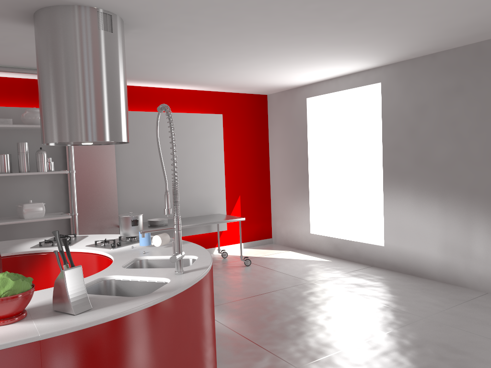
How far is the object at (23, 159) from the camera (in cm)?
467.7
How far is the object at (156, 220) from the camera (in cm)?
552.1
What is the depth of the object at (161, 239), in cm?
299.0
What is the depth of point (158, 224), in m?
5.514
